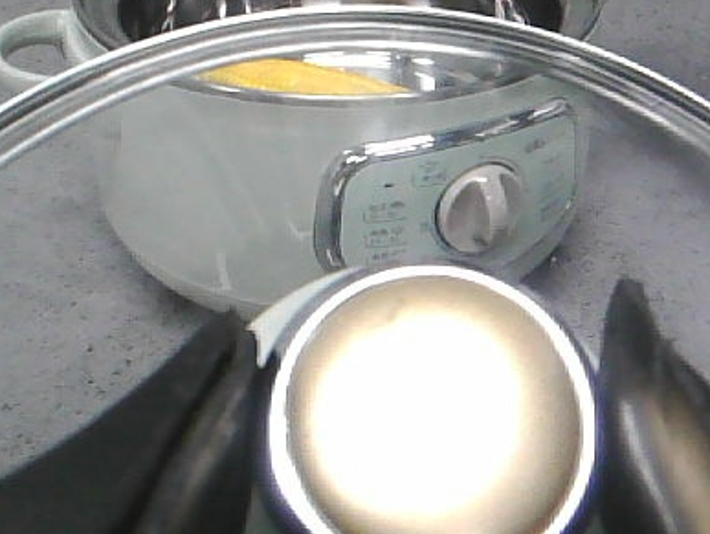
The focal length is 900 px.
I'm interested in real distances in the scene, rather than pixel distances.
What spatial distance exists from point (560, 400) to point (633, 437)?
11 millimetres

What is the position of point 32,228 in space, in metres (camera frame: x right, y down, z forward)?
(-0.167, -0.021, 0.491)

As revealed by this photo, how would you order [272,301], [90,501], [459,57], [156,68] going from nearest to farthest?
1. [90,501]
2. [156,68]
3. [459,57]
4. [272,301]

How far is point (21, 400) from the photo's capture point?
40.1 cm

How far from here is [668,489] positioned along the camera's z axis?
93 millimetres

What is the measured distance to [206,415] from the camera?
0.325 feet

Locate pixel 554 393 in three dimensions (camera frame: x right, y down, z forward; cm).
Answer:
(2.4, 1.5, 10.9)

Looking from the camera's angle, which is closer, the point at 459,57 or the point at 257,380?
the point at 257,380

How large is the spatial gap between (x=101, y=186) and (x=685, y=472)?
379mm

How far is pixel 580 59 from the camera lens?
0.205m

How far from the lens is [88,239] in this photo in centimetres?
48.4

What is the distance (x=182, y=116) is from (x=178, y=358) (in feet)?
0.835

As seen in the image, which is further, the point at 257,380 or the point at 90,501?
the point at 257,380

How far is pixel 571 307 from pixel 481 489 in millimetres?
341

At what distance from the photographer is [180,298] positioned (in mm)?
446

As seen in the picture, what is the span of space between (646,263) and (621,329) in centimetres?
36.3

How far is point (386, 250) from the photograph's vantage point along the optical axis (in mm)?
357

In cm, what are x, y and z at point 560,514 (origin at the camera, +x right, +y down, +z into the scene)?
(2.3, 2.8, 10.2)

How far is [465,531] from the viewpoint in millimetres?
102

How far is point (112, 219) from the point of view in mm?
431

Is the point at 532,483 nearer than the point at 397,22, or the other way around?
the point at 532,483

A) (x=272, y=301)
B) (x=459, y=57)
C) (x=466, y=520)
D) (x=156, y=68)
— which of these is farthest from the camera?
(x=272, y=301)

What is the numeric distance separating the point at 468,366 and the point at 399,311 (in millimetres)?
11
